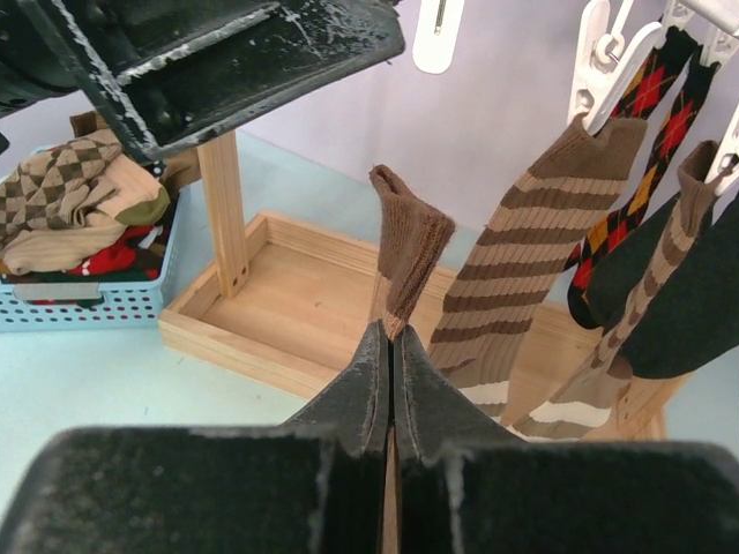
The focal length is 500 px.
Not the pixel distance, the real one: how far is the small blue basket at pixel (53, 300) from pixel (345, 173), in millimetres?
~519 millimetres

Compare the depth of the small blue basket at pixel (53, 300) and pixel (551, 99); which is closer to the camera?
The small blue basket at pixel (53, 300) is in front.

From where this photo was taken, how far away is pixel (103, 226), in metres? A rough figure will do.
It's roughly 0.58 metres from the lens.

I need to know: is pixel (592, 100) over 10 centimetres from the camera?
Yep

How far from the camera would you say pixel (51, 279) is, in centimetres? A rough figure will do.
I'd say 57 centimetres.

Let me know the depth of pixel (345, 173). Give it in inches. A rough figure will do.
The depth is 36 inches.

